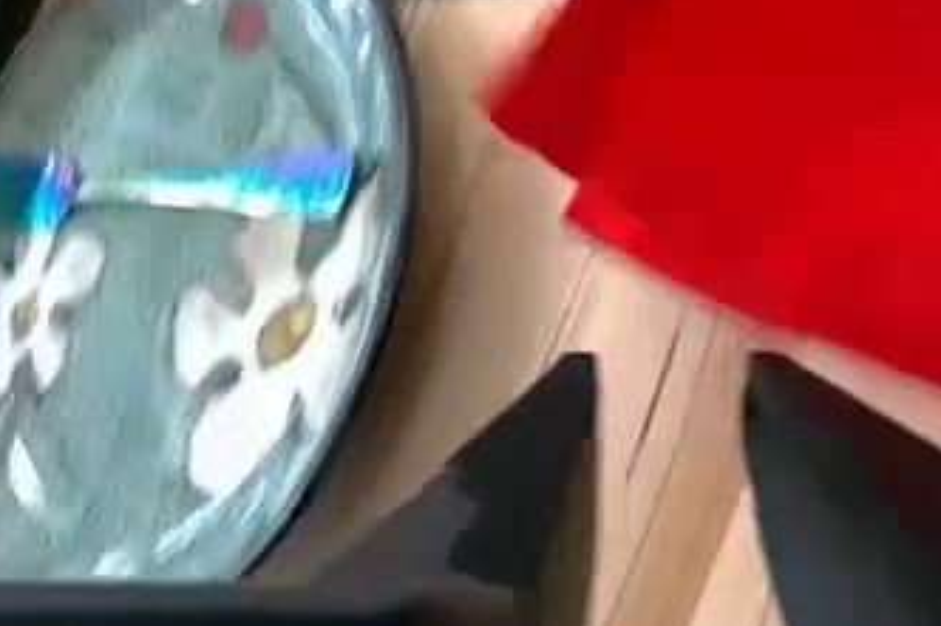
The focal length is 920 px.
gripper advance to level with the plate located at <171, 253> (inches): 6
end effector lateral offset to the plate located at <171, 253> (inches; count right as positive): -5
